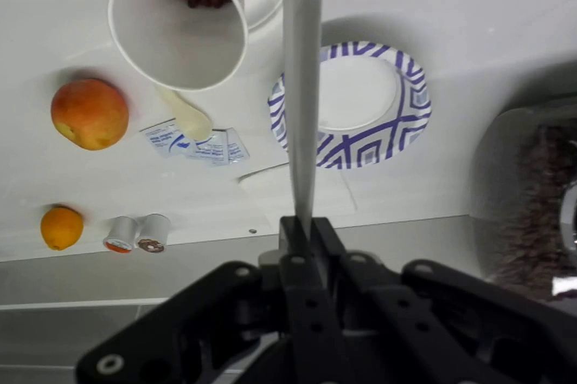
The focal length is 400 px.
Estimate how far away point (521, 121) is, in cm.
35.9
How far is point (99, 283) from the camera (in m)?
0.712
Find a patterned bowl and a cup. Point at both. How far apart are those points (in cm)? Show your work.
Patterned bowl: at (414, 102), depth ~ 37.7 cm
Cup: at (180, 46), depth ~ 30.4 cm
Offset in the image plane ~ 21.2 cm
Depth offset = 37.7 - 30.4 = 7.3 cm
Distance = sqrt(offset in the image plane**2 + depth offset**2) = sqrt(21.2**2 + 7.3**2) = 22.4 cm
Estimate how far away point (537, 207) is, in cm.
35.8
